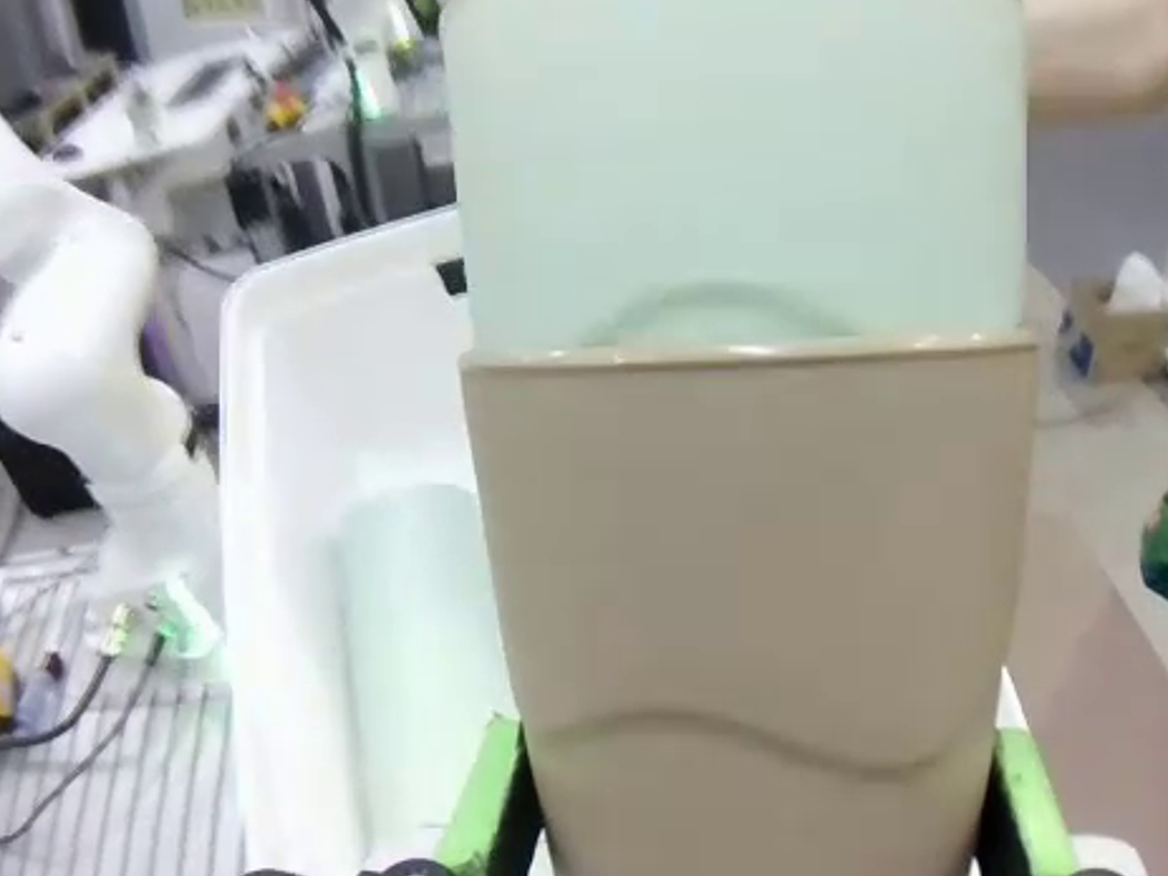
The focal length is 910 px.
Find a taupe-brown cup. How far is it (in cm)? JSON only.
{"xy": [758, 546], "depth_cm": 9.0}
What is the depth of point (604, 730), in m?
0.104
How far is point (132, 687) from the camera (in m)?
0.731
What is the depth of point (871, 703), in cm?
9.8
